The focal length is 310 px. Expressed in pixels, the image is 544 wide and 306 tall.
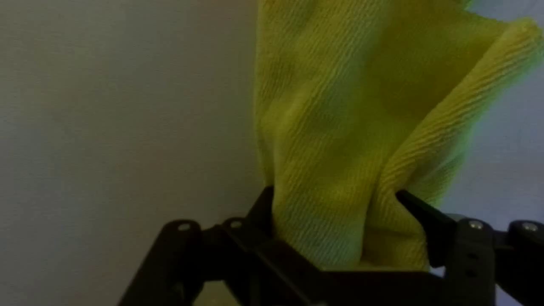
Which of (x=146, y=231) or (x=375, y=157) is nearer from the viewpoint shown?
(x=375, y=157)

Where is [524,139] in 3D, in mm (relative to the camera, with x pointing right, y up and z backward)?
(128, 8, -159)

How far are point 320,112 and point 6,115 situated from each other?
6.39 inches

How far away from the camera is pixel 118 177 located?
0.166 meters

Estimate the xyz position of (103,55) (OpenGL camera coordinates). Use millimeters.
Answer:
(-86, 50, -157)

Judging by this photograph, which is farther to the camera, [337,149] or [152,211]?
[152,211]

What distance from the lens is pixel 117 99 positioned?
0.525ft

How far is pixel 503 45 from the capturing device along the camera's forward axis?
0.392ft

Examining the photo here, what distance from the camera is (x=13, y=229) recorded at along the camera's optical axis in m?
0.171

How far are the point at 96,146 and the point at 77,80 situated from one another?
0.114ft

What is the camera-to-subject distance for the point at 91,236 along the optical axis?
17.1 centimetres

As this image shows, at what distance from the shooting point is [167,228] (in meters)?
0.112

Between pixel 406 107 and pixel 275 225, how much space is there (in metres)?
0.083

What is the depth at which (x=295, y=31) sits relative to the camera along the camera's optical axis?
134 mm

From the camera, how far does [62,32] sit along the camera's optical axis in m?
0.156

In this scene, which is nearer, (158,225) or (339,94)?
(339,94)

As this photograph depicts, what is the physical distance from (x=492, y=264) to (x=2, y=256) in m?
0.231

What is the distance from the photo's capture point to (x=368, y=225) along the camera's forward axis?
14.5cm

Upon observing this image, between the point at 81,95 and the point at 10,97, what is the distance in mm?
37

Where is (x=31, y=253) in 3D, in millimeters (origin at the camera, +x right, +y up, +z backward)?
(-134, -55, -173)

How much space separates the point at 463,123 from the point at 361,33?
55mm
